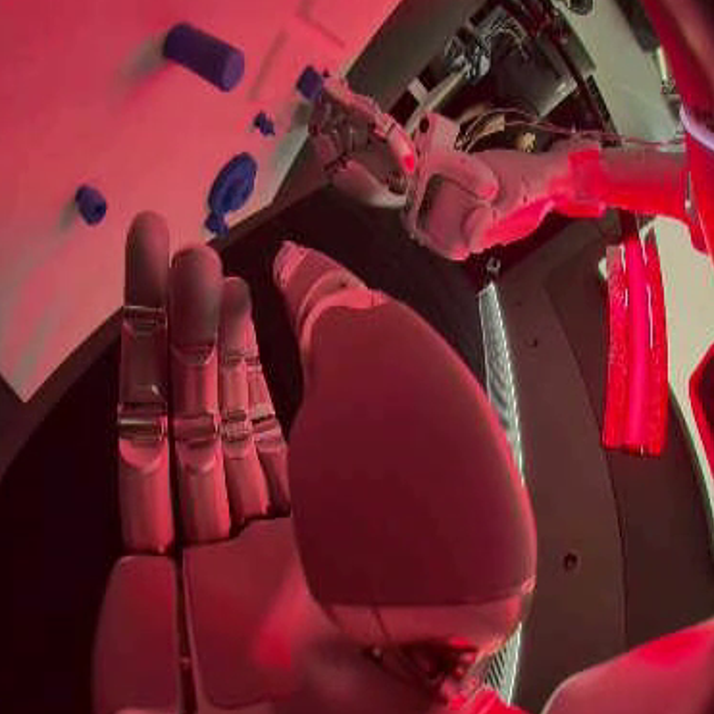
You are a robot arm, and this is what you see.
Which is nearer in depth, pixel [135, 139] or pixel [133, 212]? Tell me briefly. Pixel [135, 139].
Tell me how far into the scene pixel [231, 97] sits, measured from the camera. A rough figure will do. Tell me briefly. Depth: 14 centimeters.
How far is it from pixel [231, 97] over to pixel [135, 139]? A rough figure will do. Tell me briefly. About 8 centimeters, straight-line.
Work out how far pixel [491, 372] is from pixel [470, 303]. A rough figure will do. Tell me briefly. Roughly 60 centimeters in a straight line.
What depth would a depth sensor at the camera report for pixel [226, 197]? A rough figure will do. Answer in a sentence. That's 22 centimeters.
what is distance of pixel [470, 303] to the camera
A rough figure will do. Answer in a sentence. Its depth is about 249 centimeters.
Next: pixel [228, 131] or pixel [491, 372], which is closer to the camera? Tell me briefly. Looks like pixel [228, 131].
Taking depth into account, what's the distance between pixel [133, 212] and pixel [228, 131]? A rough figure will do. Answer in a sentence. They're about 9 centimeters apart.
